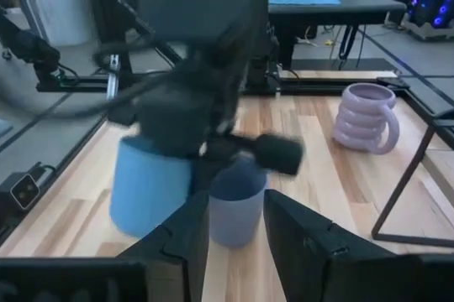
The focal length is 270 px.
How far is the light blue mug at pixel [152, 176] from the end of the gripper fingers? Measure in cm. No need to be exact.
=> 15
